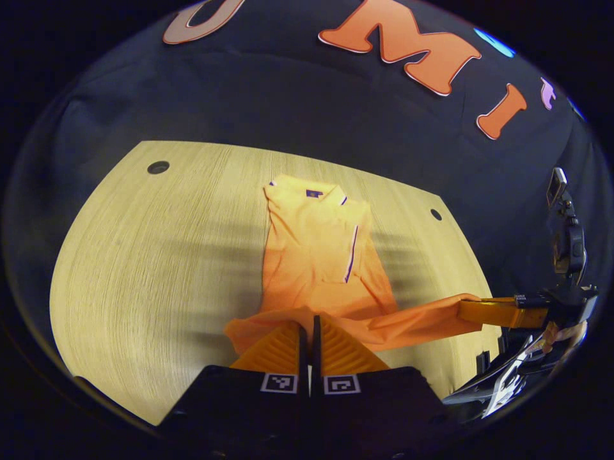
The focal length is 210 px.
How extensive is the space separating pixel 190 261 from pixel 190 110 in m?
0.385

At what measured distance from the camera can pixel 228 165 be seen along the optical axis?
1.287 ft

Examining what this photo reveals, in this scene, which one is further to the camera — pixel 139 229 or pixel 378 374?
pixel 139 229

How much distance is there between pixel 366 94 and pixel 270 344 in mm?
467

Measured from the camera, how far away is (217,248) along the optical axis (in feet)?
0.890

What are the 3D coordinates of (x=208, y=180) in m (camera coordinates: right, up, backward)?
(-0.188, 0.108, -0.348)

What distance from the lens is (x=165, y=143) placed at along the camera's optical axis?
39.2cm

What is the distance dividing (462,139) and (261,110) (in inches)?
20.73

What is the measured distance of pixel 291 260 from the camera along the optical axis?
29.3 centimetres

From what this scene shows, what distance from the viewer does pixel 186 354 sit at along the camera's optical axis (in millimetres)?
166

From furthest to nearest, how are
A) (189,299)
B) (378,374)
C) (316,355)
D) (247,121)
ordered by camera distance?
(247,121)
(189,299)
(316,355)
(378,374)

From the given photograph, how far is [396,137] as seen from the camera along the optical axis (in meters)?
0.410

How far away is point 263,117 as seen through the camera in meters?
0.370

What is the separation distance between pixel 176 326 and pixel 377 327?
227 millimetres

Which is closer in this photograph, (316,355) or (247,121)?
(316,355)

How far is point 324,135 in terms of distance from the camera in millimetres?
418

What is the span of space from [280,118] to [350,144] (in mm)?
177

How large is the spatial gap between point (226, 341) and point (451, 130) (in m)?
0.671

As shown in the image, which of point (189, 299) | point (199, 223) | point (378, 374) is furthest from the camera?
point (199, 223)

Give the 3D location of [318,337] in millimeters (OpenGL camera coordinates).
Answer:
(7, -74, -109)

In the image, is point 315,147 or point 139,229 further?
point 315,147

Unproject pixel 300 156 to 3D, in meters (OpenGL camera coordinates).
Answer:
(-0.018, 0.211, -0.485)

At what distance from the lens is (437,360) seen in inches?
8.94
